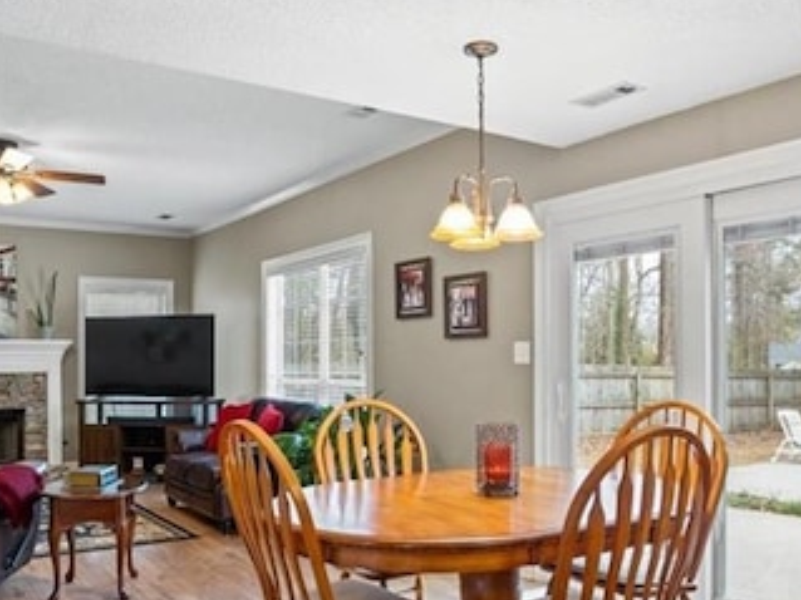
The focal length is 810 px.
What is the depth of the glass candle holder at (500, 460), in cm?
269.3
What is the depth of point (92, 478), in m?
4.068
